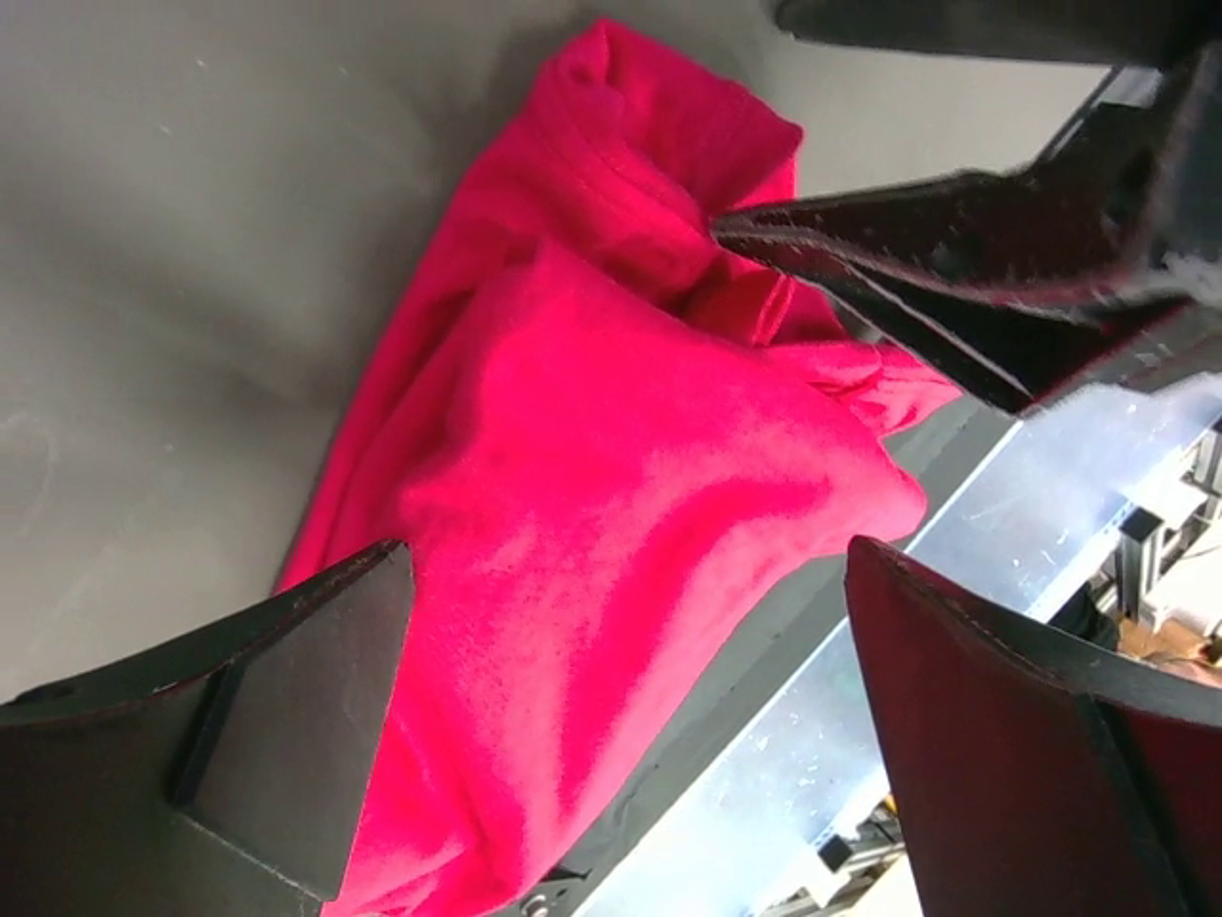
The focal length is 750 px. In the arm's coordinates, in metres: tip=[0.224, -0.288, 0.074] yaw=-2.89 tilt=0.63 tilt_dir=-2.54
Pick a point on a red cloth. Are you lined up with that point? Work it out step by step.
Red cloth: pixel (583, 434)
Where the gripper would land if lowered vertically: (566, 493)
Error right in the image ≈ 0.005 m
Error up in the image ≈ 0.013 m
Image right, in the arm's axes = (cos(yaw), sin(yaw)) = (cos(-2.89), sin(-2.89)) = (-0.969, -0.249)
Image up, in the arm's axes = (-sin(yaw), cos(yaw)) = (0.249, -0.969)
Move = error right × image right + error up × image up = 0.005 × (-0.969, -0.249) + 0.013 × (0.249, -0.969) = (-0.002, -0.014) m
Target = tip + move = (0.224, -0.288) + (-0.002, -0.014) = (0.222, -0.302) m
Distance to move = √((-0.002)² + (-0.014)²) = 0.014 m
Lined up (within 0.02 m)? 0.014 < 0.02, so yes
